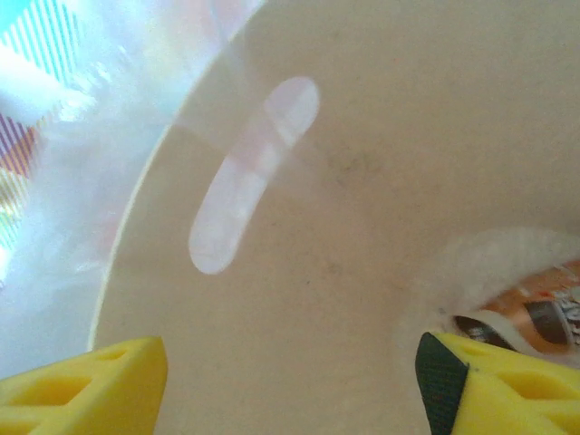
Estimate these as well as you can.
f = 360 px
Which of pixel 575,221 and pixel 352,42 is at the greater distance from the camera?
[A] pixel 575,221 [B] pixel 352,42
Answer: A
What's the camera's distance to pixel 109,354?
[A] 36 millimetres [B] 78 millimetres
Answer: B
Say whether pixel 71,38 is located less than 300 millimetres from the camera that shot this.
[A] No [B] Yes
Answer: A
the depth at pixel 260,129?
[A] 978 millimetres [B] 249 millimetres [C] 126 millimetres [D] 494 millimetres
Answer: C
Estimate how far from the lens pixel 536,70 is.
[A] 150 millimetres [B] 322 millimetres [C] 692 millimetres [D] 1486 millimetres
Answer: A
